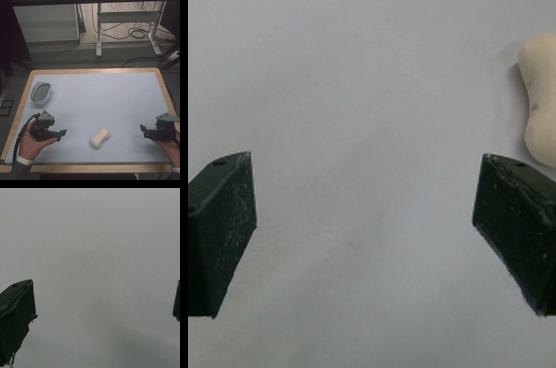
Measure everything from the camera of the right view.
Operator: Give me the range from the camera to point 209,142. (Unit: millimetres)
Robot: Around 190 millimetres.
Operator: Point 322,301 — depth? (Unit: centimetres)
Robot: I'd say 16.9 centimetres.
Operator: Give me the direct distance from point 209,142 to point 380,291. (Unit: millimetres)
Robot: The distance is about 127 millimetres.
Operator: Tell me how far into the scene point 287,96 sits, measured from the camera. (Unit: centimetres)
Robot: The depth is 21.0 centimetres.
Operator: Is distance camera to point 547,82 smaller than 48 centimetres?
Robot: yes
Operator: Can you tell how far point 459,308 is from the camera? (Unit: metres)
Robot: Its depth is about 0.178 metres.
